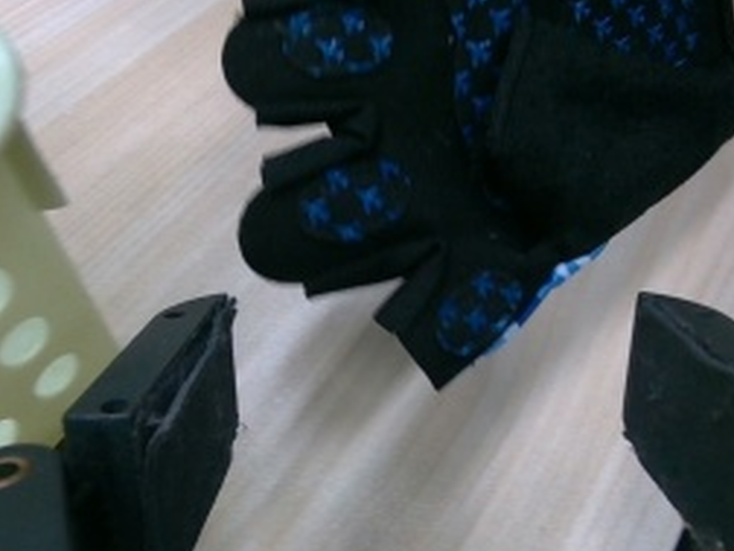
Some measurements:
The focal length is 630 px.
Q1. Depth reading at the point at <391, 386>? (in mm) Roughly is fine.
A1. 142 millimetres

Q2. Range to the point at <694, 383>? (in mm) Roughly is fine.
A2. 77 millimetres

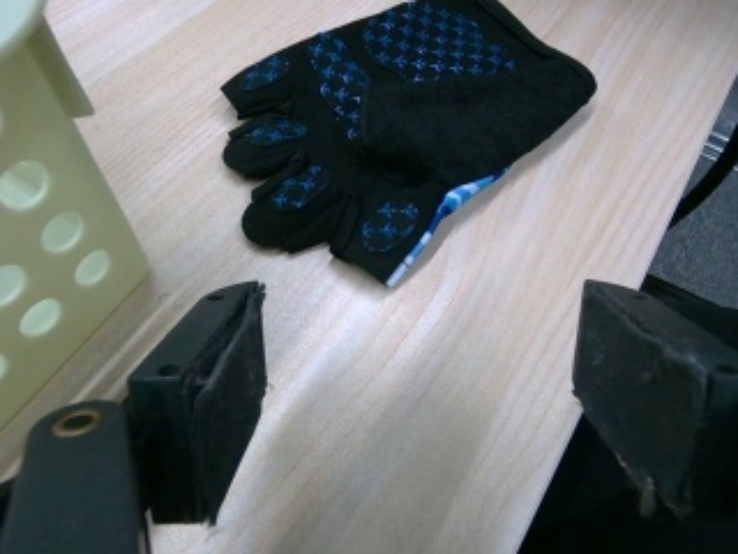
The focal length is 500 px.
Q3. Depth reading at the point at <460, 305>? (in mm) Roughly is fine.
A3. 140 millimetres

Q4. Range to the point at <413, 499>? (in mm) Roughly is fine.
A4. 116 millimetres

